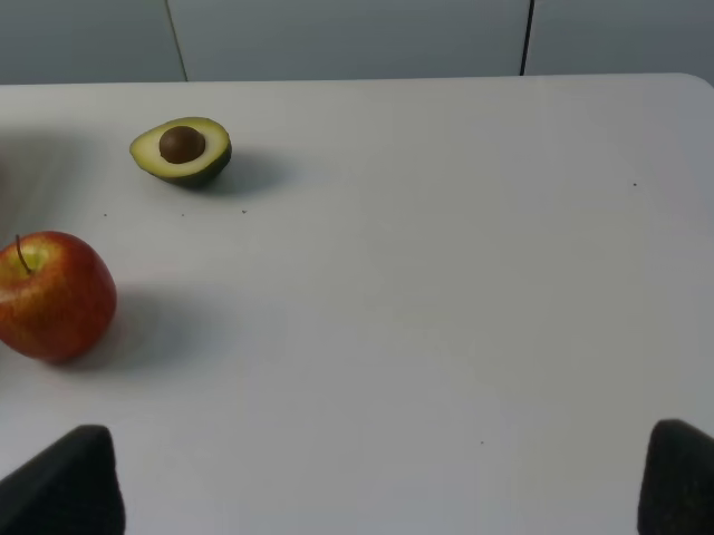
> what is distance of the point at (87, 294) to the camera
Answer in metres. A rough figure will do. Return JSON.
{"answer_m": 0.43}
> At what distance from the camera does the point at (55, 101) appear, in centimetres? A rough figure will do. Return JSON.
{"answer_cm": 67}
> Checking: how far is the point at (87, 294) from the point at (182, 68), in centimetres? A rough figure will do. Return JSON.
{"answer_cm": 56}
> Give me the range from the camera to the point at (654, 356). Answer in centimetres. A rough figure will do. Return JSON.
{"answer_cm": 45}
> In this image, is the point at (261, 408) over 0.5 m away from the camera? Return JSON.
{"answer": false}
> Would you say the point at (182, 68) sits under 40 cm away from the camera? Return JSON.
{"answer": false}
